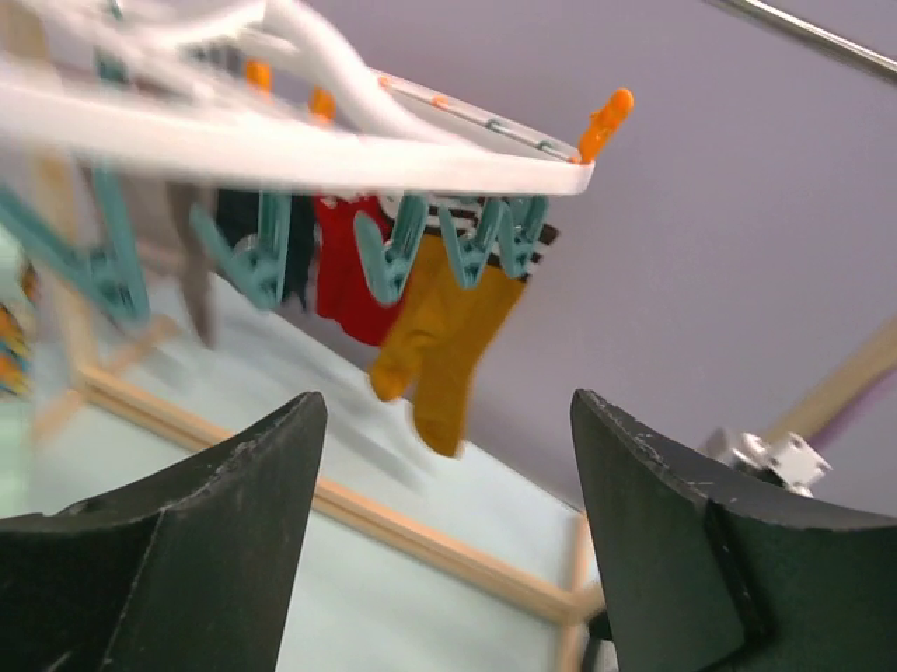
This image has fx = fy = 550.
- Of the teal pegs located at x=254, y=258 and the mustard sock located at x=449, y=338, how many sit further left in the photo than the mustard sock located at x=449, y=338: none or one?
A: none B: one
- B: one
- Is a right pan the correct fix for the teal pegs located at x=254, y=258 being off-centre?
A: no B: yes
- A: no
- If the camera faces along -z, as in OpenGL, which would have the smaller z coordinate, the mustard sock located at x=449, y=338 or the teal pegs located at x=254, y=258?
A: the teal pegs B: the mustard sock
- B: the mustard sock
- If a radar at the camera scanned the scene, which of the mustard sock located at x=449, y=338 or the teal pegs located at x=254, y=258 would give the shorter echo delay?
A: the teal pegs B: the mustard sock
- A: the teal pegs
